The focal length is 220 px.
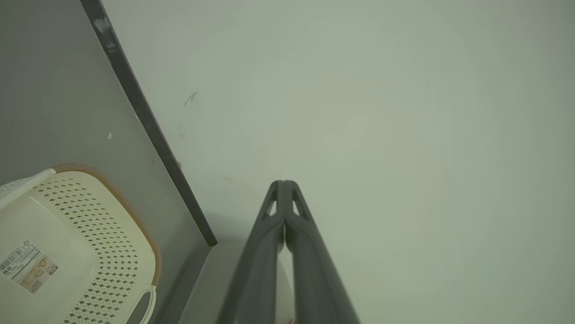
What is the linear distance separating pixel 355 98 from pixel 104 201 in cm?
57.3

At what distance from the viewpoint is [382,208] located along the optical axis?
70.5cm

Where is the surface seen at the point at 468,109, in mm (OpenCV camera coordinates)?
(420, -145, 493)

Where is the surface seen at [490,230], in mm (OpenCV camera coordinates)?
(661, 191, 683)

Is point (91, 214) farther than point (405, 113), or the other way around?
point (405, 113)

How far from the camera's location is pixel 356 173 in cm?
65.1

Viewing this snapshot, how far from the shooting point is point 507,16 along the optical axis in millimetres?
384

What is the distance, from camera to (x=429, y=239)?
747mm

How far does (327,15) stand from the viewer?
0.442 metres

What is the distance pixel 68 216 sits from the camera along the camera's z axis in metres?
0.420

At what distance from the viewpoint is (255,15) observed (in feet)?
1.515

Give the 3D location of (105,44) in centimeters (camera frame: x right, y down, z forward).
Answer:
(-46.9, -32.7, 52.9)

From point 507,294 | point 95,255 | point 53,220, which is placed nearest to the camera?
point 53,220

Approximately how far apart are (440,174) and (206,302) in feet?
2.448

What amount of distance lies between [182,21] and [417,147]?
2.139 feet

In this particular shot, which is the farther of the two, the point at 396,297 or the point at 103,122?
the point at 396,297

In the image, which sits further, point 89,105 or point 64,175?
point 89,105

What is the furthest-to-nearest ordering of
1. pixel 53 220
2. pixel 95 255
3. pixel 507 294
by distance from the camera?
pixel 507 294, pixel 95 255, pixel 53 220

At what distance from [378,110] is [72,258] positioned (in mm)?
761

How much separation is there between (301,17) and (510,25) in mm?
413

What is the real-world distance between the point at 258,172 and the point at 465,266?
858mm

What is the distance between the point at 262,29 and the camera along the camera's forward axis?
47.5cm

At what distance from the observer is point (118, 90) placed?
58.2 cm
